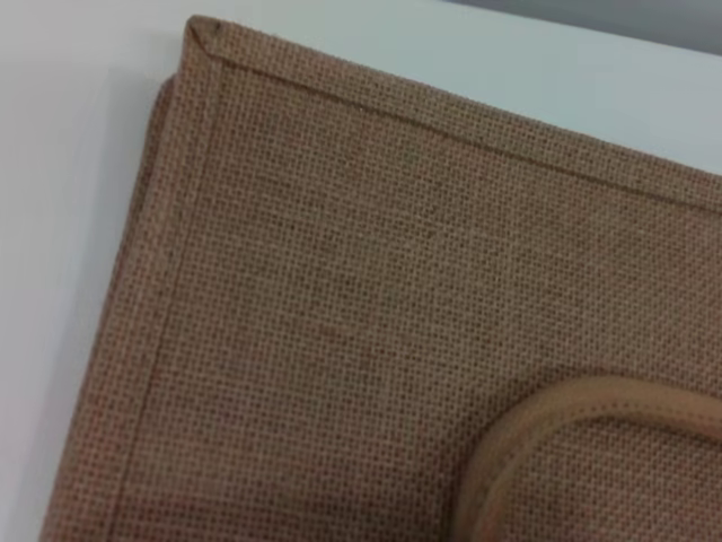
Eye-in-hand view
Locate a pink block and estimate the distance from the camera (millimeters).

I can't spot any pink block.

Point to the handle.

<564, 411>

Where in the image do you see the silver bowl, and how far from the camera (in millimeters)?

I can't see the silver bowl here.

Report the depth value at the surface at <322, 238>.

247 millimetres

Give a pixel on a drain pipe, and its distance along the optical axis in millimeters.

I don't see a drain pipe.

